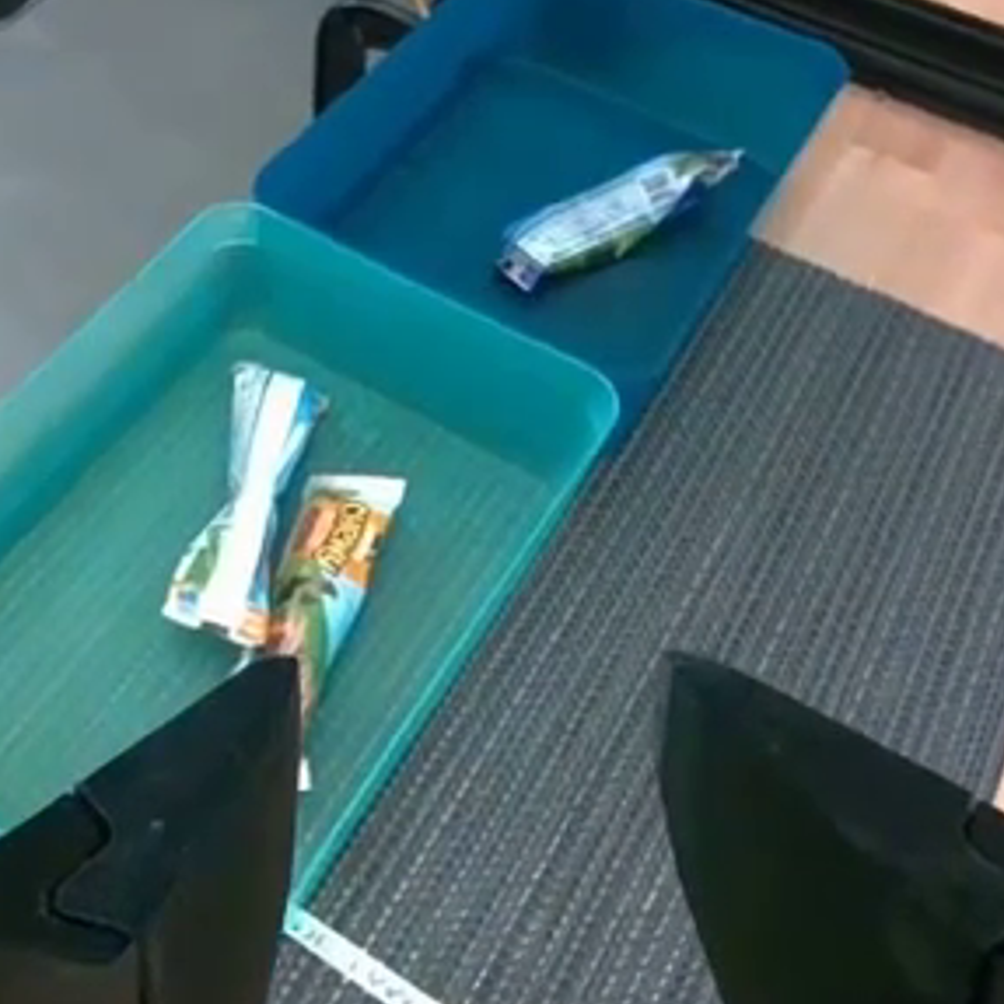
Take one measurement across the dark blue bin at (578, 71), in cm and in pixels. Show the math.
Actual size ≈ 19.4 cm
Opposite edges: (407, 41), (744, 247)
Size in the image = √((744 − 407)² + (247 − 41)²) = 395 px
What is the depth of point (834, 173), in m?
0.601
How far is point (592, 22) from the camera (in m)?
0.602
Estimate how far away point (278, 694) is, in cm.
9.5
